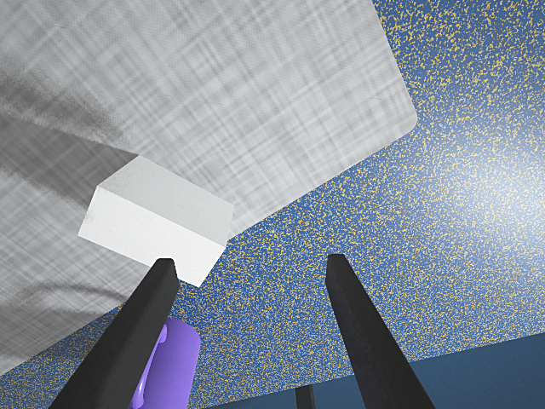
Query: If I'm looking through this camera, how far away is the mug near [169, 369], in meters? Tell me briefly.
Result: The distance between the lens and the mug near [169, 369] is 0.273 meters.
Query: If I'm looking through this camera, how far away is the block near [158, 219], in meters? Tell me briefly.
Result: The distance between the lens and the block near [158, 219] is 0.185 meters.
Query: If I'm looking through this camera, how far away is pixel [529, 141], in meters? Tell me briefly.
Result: The distance between the lens and pixel [529, 141] is 0.241 meters.
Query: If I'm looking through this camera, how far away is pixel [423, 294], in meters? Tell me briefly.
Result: The distance between the lens and pixel [423, 294] is 0.318 meters.
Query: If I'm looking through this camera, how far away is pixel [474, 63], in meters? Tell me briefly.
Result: The distance between the lens and pixel [474, 63] is 0.211 meters.
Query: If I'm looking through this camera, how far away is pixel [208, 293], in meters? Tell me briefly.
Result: The distance between the lens and pixel [208, 293] is 0.306 meters.
